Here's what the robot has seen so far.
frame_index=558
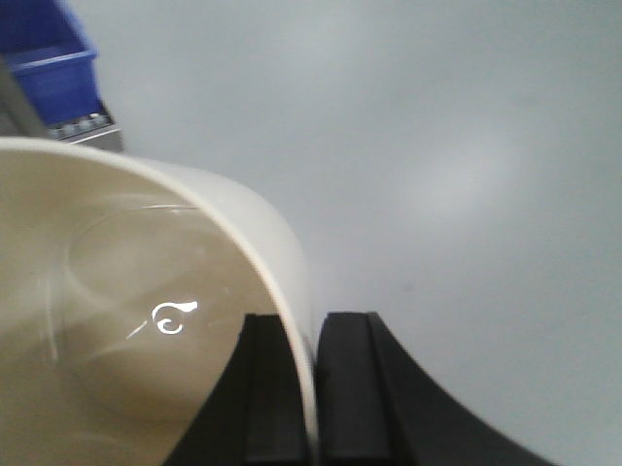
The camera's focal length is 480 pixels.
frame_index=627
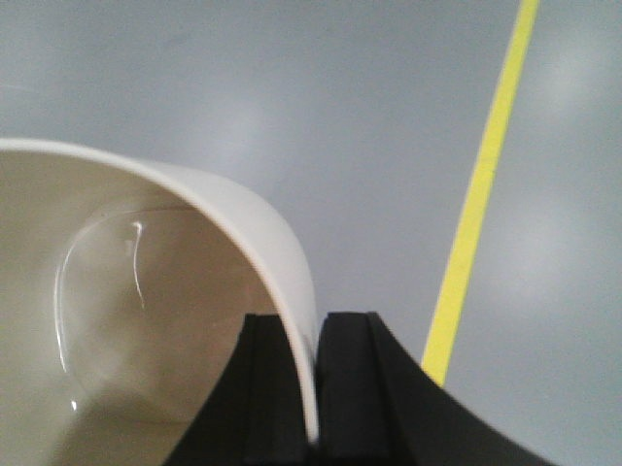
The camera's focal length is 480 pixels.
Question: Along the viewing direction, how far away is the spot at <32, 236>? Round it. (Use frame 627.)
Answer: The distance from the camera to the spot at <32, 236> comes out to 16 centimetres.

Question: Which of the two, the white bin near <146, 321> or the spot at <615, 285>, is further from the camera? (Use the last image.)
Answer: When the white bin near <146, 321> and the spot at <615, 285> are compared by camera distance, the farther is the spot at <615, 285>.

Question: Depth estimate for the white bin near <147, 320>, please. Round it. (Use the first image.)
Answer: Seen from the camera, the white bin near <147, 320> lies at a depth of 18 centimetres.

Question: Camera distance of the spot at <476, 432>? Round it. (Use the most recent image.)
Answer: The depth of the spot at <476, 432> is 7 centimetres.

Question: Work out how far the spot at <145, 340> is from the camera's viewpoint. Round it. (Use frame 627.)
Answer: The z-distance from the camera to the spot at <145, 340> is 18 centimetres.

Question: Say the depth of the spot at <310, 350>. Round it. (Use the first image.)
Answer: The spot at <310, 350> appears at a camera distance of 10 centimetres.

